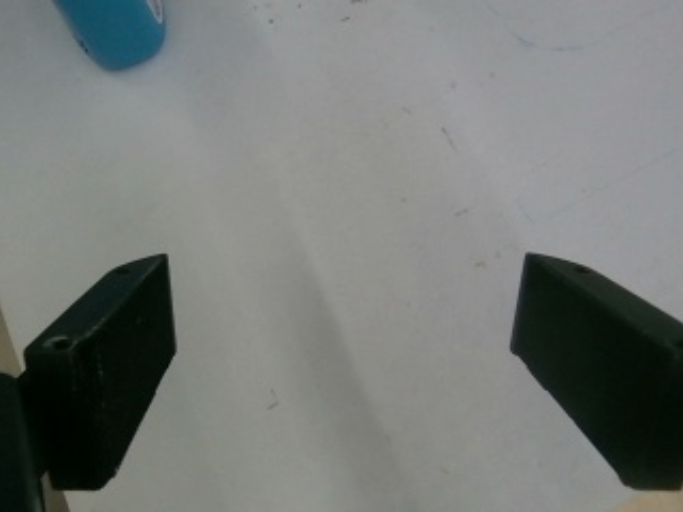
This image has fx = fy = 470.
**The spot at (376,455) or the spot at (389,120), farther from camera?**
The spot at (389,120)

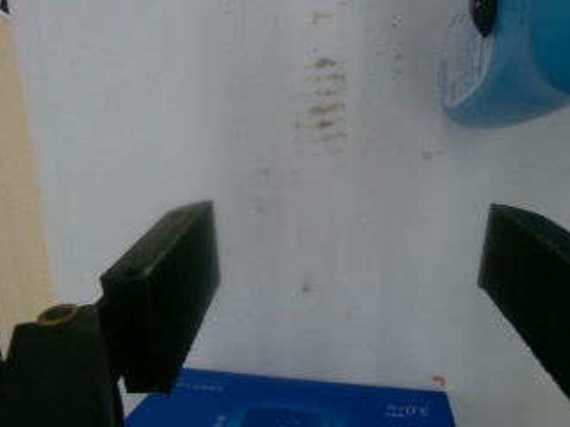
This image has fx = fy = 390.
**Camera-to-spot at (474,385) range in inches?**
12.0 inches

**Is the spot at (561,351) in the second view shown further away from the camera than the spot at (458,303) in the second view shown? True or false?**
False

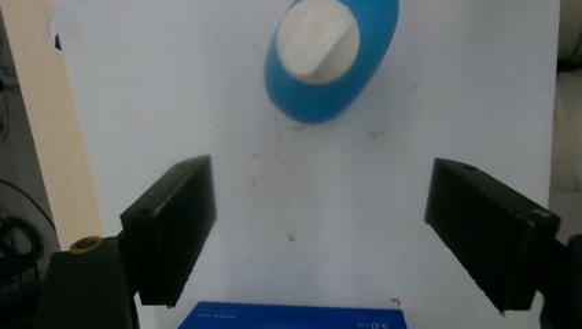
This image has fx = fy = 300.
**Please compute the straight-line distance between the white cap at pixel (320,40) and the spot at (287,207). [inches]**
9.5 inches

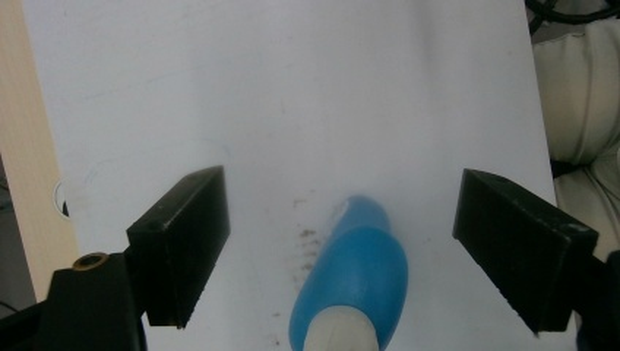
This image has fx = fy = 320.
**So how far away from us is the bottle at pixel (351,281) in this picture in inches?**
6.1 inches

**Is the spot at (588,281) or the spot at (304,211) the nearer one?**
The spot at (588,281)

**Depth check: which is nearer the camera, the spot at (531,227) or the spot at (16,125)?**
The spot at (531,227)

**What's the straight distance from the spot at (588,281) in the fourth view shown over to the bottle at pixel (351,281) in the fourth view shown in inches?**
4.0 inches

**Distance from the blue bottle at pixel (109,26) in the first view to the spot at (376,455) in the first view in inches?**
9.2 inches

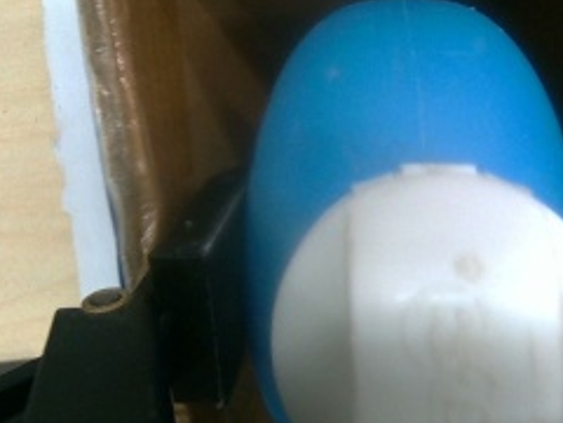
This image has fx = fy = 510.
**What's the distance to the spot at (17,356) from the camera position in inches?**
12.3 inches

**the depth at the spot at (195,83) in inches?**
4.5 inches

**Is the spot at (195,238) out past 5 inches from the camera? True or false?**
False

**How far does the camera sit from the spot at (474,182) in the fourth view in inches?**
3.7 inches

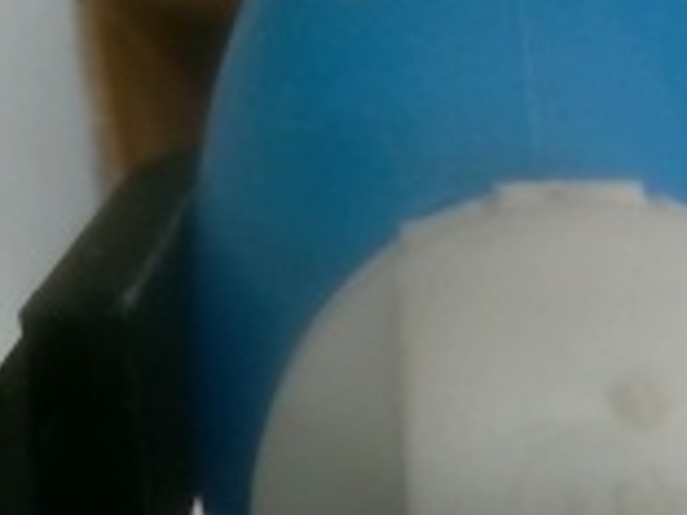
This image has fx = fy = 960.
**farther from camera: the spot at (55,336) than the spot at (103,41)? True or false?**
False

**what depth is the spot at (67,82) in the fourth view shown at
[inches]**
13.6 inches

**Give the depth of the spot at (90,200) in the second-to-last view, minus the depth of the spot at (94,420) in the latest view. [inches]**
8.0 inches

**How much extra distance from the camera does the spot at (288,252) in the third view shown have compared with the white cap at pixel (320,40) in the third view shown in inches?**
9.1 inches

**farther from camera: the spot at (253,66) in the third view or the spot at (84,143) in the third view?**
The spot at (84,143) in the third view

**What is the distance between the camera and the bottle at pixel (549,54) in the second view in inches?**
4.1 inches

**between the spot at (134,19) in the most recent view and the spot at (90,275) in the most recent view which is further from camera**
The spot at (134,19) in the most recent view

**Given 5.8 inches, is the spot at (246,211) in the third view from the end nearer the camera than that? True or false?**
False

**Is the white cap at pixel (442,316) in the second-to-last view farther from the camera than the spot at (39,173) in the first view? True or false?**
False

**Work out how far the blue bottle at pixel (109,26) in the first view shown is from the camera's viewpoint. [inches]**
8.3 inches

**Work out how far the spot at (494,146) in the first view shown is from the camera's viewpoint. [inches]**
9.6 inches

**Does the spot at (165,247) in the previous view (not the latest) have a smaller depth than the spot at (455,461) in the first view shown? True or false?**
True

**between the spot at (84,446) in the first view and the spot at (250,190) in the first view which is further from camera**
The spot at (250,190) in the first view

